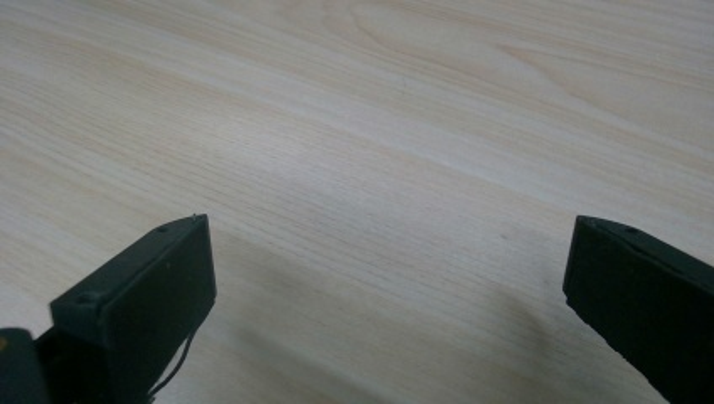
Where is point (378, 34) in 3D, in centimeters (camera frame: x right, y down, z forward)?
(1.0, -7.4, 16.1)

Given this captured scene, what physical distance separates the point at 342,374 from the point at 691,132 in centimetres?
15.1

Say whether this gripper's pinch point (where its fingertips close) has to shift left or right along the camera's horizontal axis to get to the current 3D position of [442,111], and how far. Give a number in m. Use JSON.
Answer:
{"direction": "right", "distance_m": 0.024}

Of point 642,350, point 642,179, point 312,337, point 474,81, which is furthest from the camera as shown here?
point 474,81

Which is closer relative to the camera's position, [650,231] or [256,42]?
[650,231]

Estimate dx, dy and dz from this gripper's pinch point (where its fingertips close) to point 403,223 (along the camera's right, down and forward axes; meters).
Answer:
(0.006, 0.000, 0.005)

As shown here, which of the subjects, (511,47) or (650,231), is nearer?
(650,231)

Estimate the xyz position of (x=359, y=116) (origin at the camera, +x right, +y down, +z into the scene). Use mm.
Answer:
(1, -32, 139)

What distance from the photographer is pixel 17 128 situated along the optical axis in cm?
13.7

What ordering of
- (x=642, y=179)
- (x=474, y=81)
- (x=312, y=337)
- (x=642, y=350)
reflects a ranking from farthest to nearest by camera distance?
(x=474, y=81), (x=642, y=179), (x=312, y=337), (x=642, y=350)

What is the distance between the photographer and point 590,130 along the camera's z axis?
5.32 inches

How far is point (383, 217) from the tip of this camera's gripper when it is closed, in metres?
0.006

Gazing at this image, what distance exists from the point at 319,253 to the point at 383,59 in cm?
8.9

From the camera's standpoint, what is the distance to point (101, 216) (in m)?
0.119

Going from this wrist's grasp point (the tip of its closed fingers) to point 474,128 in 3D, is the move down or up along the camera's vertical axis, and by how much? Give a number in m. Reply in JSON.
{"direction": "up", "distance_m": 0.034}

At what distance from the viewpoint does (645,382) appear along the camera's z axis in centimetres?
9.6

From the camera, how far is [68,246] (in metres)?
0.114

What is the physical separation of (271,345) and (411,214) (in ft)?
0.188

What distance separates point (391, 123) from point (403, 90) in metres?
0.018

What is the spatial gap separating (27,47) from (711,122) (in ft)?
0.918

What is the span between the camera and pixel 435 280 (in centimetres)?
10.9

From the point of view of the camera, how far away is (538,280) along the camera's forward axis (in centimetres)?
10.9

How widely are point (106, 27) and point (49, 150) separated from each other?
0.227 feet

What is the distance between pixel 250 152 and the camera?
0.429 ft

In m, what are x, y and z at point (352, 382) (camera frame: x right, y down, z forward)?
(-0.001, 0.048, 0.096)

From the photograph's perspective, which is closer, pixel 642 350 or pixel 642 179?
pixel 642 350

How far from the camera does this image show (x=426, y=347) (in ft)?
0.328
